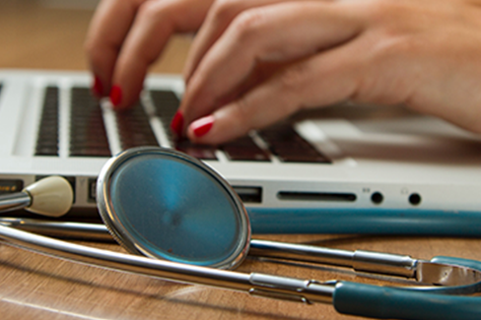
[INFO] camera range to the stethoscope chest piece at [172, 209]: 30.0 centimetres
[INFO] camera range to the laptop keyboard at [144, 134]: 42.3 centimetres
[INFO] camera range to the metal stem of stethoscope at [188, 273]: 27.7 centimetres
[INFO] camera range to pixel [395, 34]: 42.1 centimetres
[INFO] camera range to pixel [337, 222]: 33.0 centimetres
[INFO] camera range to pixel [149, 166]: 30.4 centimetres
